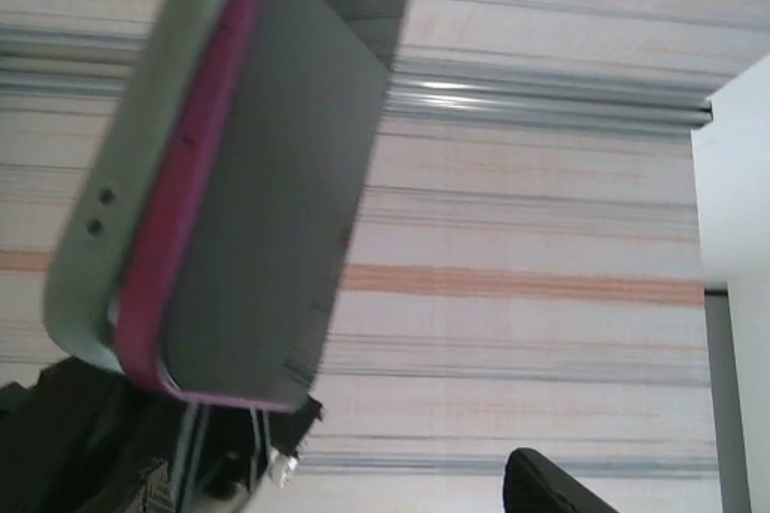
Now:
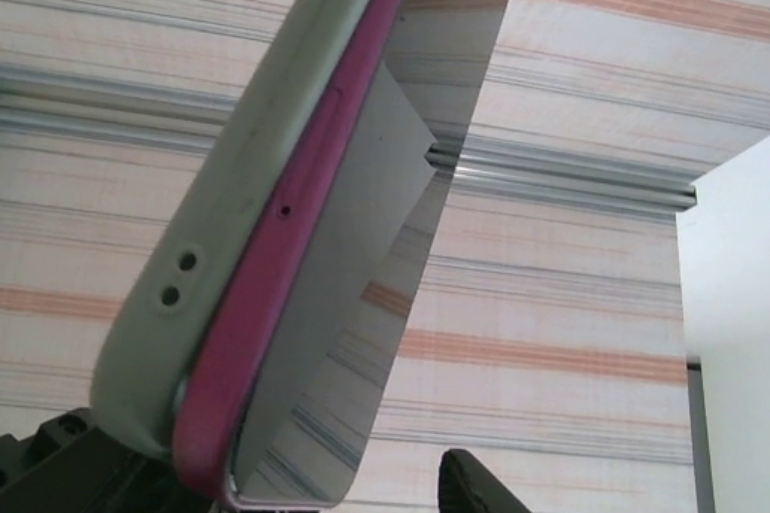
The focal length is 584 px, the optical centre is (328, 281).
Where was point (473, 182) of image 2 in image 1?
[475, 113]
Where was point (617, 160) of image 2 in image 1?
[626, 79]
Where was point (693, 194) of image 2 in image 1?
[708, 110]
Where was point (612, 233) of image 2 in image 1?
[624, 156]
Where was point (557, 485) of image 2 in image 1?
[572, 411]
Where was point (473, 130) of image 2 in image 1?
[471, 57]
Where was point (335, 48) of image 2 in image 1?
moved
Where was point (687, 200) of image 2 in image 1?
[702, 117]
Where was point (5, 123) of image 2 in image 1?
[1, 85]
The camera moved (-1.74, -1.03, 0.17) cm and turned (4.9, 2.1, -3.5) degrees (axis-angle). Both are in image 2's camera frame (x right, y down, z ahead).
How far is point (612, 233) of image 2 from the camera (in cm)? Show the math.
Match in image 1: (624, 156)
Lens distortion: small
Corrected for the turn = (624, 156) rotated by (-4.9, -2.1, 3.5) degrees = (599, 226)
Parallax in x = 599 - 612 = -13 px
Pixels from centre = 599 - 328 = 271 px
Depth = (focal length * move right - pixels from centre * move ahead) / parallax = (584 * (-1.74) - 271 * 0.17) / (-13) = (-1016.16 - 46.07) / (-13) = -1062.23 / (-13) = 81.7 cm
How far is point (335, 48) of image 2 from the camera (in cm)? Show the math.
Match in image 1: it moved, so can't triangulate
Depth: about 7.7 cm
